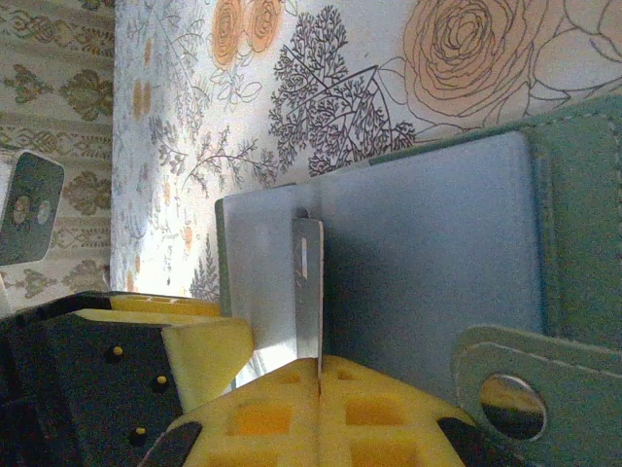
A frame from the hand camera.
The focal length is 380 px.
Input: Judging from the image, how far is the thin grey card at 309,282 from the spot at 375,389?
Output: about 4.2 cm
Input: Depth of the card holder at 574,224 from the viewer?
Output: about 6.5 cm
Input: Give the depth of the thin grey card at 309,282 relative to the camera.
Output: about 10.9 cm
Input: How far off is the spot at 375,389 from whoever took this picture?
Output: about 7.3 cm
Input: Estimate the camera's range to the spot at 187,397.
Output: about 12.6 cm
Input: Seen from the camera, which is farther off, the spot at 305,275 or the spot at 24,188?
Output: the spot at 24,188
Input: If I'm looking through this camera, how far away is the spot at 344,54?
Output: about 12.2 cm
